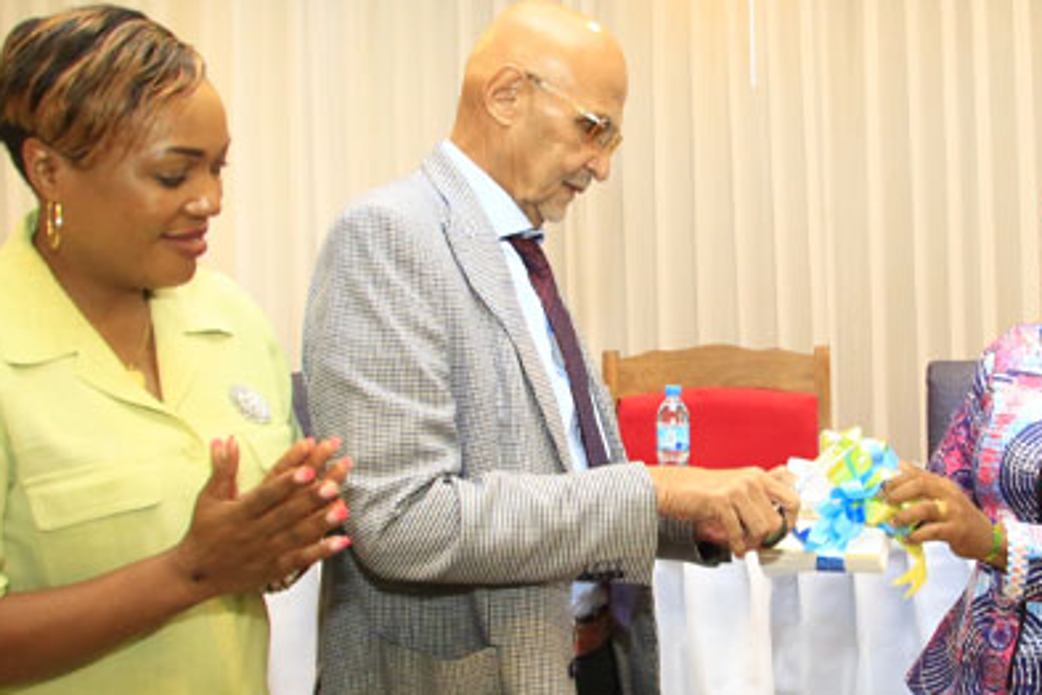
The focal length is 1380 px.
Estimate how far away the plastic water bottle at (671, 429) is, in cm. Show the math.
Opposite edges: (673, 383), (673, 466)
True size ≈ 23.0 cm
Size in pixels = 466 - 383 = 83 px
Depth = focal length * true size / size in pixels = 1380 * 23.0 / 83 = 382.4 cm
